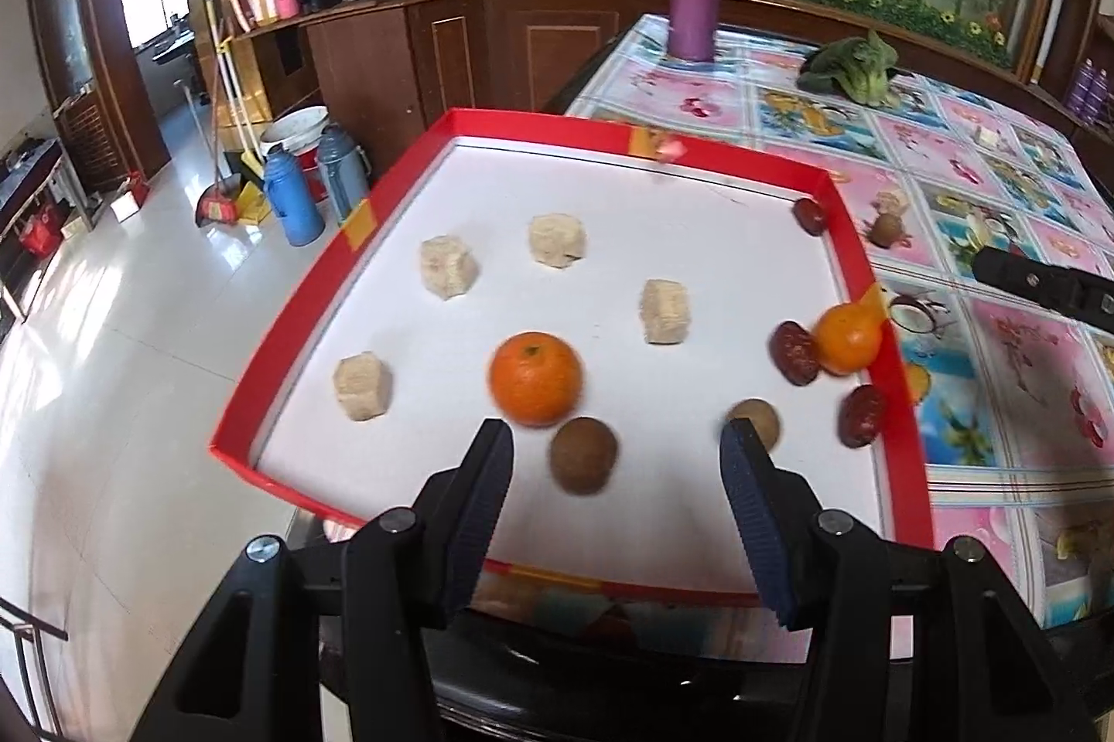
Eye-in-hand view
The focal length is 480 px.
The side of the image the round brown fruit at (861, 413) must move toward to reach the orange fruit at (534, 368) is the left.
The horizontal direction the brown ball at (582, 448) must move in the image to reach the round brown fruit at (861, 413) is right.
